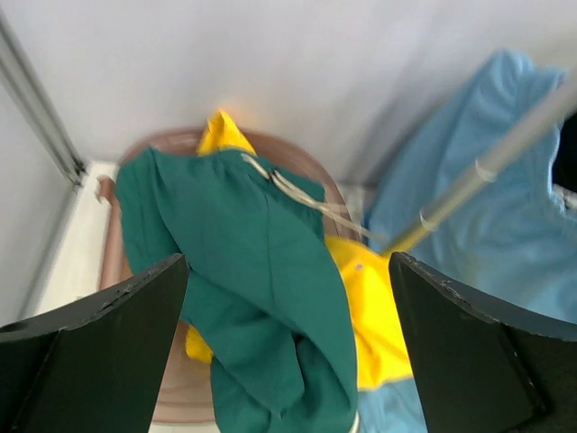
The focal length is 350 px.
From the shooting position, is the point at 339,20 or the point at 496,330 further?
the point at 339,20

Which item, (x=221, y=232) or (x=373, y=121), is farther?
(x=373, y=121)

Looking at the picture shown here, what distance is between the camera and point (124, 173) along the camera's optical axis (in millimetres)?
496

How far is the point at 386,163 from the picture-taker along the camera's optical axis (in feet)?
2.148

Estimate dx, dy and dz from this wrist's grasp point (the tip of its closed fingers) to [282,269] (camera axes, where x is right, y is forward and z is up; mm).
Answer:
(-7, 239, -41)

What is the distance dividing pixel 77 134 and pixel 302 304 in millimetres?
500

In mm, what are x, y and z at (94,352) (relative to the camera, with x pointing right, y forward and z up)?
(-45, 79, -31)

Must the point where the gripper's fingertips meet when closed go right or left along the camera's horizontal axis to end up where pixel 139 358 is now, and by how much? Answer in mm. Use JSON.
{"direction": "left", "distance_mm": 42}

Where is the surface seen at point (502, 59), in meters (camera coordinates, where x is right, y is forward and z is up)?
(0.246, 0.398, 0.181)

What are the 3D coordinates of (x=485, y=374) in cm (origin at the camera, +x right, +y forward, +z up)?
(4.3, 7.6, -3.5)

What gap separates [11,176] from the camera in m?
0.496

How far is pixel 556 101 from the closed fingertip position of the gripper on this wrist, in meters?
0.231

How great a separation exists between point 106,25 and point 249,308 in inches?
15.26

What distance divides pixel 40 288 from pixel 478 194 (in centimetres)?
63.2

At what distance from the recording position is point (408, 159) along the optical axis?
554 millimetres

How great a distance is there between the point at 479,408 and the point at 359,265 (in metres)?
0.384

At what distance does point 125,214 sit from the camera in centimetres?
47.9

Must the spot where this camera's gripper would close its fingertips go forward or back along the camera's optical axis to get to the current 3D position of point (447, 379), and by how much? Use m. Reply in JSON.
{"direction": "back", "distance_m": 0.055}

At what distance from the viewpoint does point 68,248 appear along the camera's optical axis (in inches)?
21.87

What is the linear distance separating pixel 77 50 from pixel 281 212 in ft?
1.137

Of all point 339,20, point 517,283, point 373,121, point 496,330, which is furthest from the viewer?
point 373,121

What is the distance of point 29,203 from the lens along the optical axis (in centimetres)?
54.2

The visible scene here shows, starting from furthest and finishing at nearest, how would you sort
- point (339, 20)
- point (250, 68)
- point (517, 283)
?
point (250, 68) → point (339, 20) → point (517, 283)

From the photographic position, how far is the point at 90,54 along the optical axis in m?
0.463

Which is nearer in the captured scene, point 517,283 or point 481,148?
point 517,283

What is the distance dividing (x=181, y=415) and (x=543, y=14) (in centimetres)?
67.0

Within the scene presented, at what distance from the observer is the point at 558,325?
7.2cm
